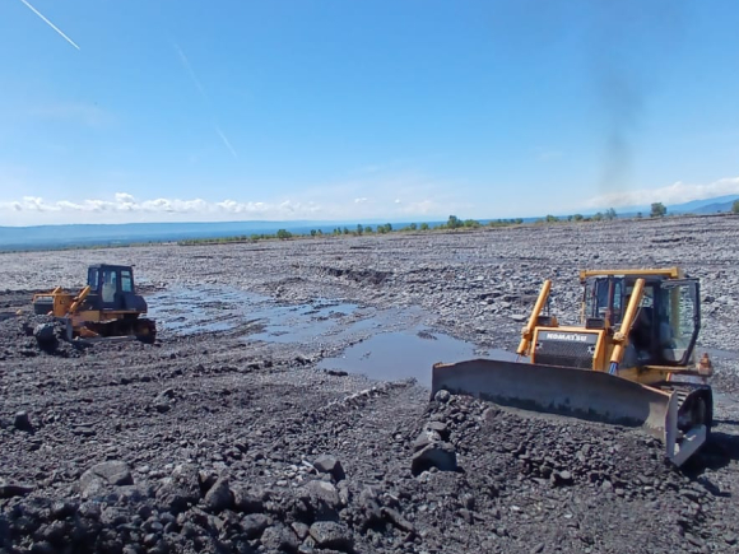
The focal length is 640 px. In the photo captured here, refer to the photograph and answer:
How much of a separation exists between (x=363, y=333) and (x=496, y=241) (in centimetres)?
3189

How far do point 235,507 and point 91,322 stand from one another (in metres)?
12.7

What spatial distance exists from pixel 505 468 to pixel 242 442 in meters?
3.09

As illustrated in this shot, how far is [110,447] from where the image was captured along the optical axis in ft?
23.7

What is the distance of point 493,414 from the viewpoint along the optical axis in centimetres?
796

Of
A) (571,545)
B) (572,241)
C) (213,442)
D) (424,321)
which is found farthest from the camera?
(572,241)

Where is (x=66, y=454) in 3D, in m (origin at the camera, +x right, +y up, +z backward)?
(-3.43, -2.01, -6.93)

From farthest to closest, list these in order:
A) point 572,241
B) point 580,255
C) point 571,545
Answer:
point 572,241, point 580,255, point 571,545

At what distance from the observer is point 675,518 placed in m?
6.08

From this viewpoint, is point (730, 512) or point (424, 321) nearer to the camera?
point (730, 512)

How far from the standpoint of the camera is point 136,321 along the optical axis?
653 inches

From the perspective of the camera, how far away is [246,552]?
4342mm

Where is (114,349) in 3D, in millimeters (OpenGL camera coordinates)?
(-6135, -1745, -14895)

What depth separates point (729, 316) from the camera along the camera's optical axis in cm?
1742

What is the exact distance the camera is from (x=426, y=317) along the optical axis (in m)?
20.2

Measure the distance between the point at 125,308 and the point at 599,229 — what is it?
1788 inches

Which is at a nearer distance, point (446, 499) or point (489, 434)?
point (446, 499)

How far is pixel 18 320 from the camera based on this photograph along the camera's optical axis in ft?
52.6

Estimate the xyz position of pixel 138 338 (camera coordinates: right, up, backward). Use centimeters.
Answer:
(-600, -159, -1615)

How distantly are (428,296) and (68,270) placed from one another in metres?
33.6

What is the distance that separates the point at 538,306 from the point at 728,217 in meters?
59.6

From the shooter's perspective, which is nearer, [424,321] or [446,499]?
[446,499]

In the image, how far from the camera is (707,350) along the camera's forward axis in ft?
48.0
